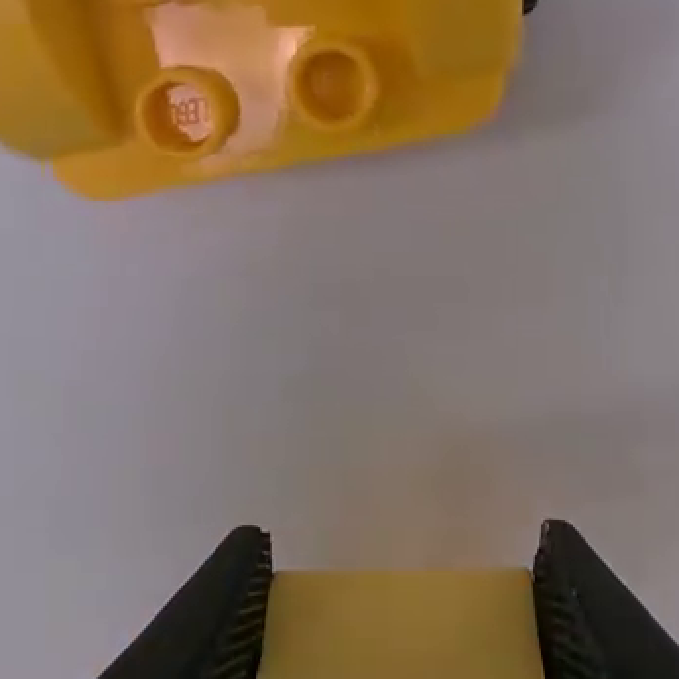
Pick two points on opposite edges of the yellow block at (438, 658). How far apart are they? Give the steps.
True size ≈ 3.0 cm
Opposite edges: (262, 658), (540, 658)
Size in the image = 540 - 262 = 278 px
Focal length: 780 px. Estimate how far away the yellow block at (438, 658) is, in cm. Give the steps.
Distance = focal length * true size / size in the image = 780 * 3.0 / 278 = 8.4 cm
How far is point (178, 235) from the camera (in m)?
0.106
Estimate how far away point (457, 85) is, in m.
0.079
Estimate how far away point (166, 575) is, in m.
0.126
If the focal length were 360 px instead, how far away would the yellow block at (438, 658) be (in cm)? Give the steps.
Distance = focal length * true size / size in the image = 360 * 3.0 / 278 = 3.9 cm
